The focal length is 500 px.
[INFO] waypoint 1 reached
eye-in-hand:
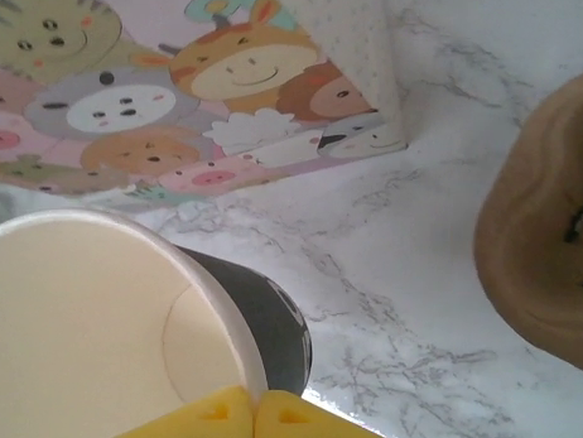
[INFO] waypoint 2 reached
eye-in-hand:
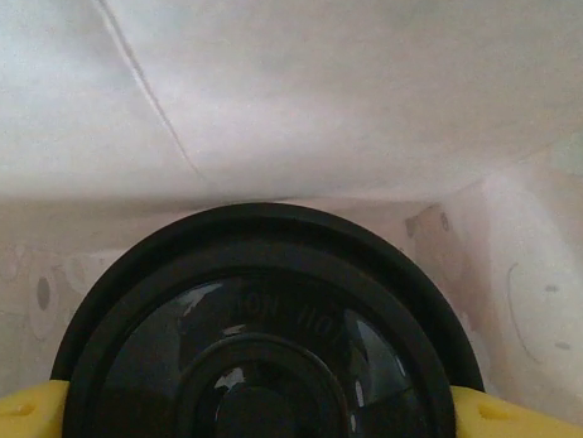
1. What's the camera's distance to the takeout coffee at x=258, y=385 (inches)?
3.2 inches.
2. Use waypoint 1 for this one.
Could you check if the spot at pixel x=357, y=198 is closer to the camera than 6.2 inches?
No.
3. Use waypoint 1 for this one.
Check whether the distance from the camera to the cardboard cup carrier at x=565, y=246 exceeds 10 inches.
No.
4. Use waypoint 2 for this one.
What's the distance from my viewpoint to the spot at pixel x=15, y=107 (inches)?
2.9 inches.
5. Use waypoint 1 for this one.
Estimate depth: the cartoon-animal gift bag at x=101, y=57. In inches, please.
6.6 inches.
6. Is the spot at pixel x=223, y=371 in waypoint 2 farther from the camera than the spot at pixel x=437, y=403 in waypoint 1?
No.
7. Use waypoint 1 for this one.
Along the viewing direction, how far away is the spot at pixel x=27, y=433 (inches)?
4.9 inches.
